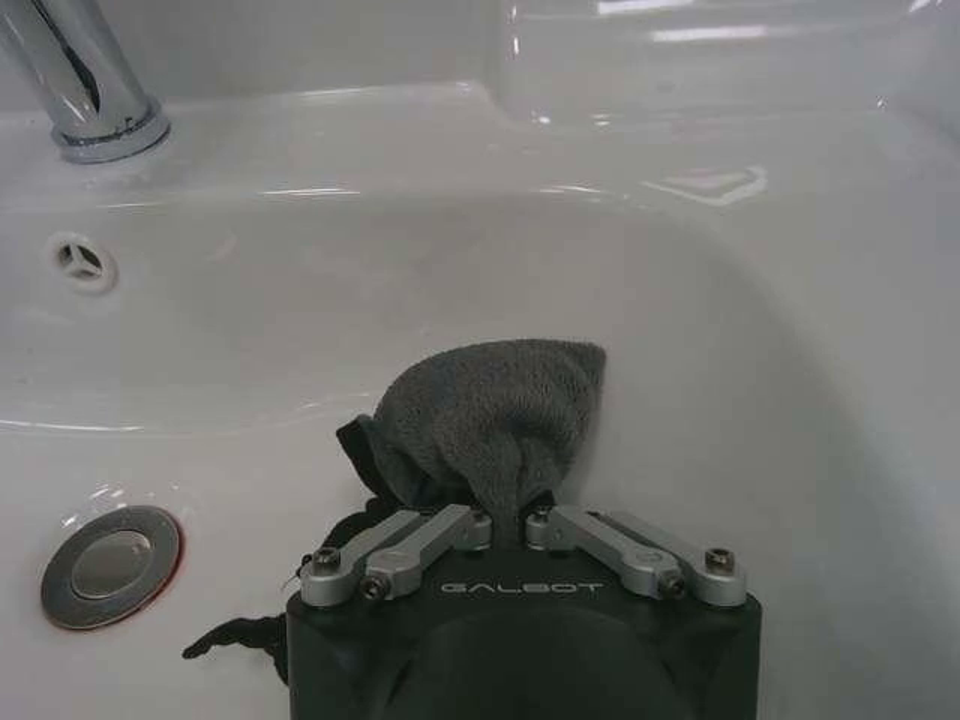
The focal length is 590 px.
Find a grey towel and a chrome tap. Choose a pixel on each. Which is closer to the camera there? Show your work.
Grey towel: pixel (489, 419), depth ~ 17.4 cm
Chrome tap: pixel (87, 81), depth ~ 25.1 cm
Comparison: 17.4 < 25.1
Closer to the camera: grey towel
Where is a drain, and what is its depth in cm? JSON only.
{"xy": [110, 564], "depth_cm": 26.8}
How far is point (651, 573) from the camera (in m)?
0.12
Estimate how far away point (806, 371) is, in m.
0.15
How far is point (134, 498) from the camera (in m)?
0.29
